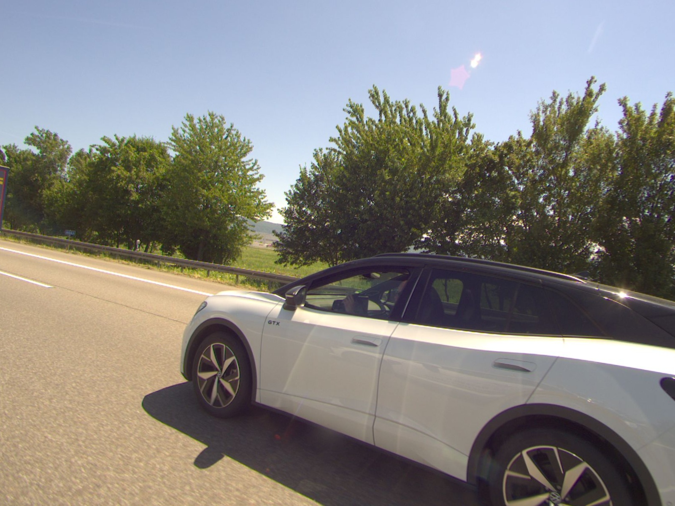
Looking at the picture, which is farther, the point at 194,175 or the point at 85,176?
the point at 85,176

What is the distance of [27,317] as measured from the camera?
701 cm

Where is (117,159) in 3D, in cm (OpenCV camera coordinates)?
(-1668, -681, 3302)

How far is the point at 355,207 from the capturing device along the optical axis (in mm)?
19958

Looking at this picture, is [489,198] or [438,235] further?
[438,235]

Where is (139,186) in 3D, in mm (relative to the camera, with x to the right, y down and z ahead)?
(-14972, -4854, 32770)

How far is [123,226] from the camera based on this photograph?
3304 cm

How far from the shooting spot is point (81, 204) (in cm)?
3531

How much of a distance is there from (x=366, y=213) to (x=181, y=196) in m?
15.9

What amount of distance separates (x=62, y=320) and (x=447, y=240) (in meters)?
15.5

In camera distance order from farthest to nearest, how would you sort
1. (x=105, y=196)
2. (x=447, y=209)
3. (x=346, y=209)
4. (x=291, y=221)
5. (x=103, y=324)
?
(x=105, y=196)
(x=291, y=221)
(x=346, y=209)
(x=447, y=209)
(x=103, y=324)

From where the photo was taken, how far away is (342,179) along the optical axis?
19.9 m

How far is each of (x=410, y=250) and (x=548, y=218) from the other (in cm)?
592

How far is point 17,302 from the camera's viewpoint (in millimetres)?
8225

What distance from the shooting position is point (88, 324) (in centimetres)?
705

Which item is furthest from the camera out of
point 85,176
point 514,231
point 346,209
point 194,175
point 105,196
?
point 85,176

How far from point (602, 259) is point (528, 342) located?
49.3 ft

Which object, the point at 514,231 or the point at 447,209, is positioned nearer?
the point at 514,231

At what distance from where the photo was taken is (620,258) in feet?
46.3

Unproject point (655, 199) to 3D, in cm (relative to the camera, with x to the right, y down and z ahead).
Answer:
(1161, -189, 1454)

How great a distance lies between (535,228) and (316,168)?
12.4 metres

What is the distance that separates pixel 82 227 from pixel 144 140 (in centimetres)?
869

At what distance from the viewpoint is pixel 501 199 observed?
16.2 m
